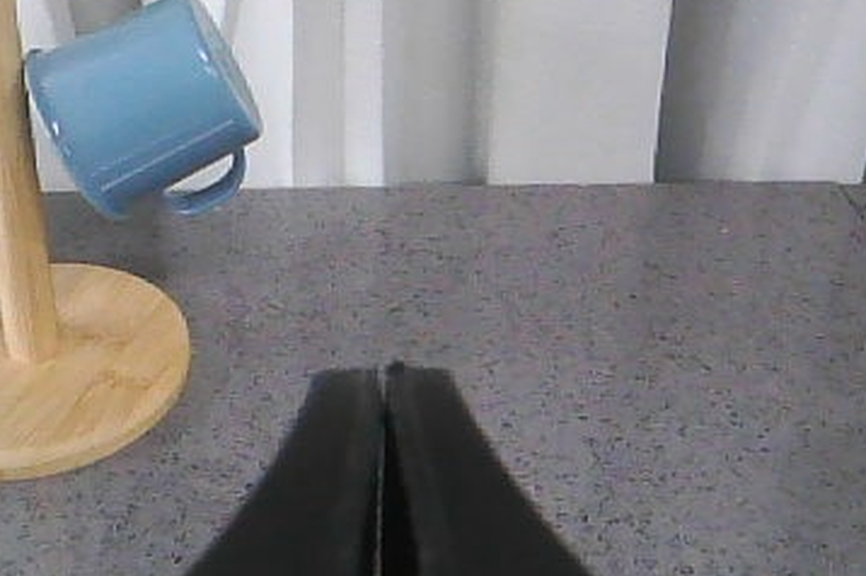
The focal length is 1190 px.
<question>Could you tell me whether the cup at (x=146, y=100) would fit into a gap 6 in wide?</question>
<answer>Yes.</answer>
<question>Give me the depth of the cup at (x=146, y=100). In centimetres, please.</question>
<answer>Roughly 44.5 cm from the viewpoint.</answer>
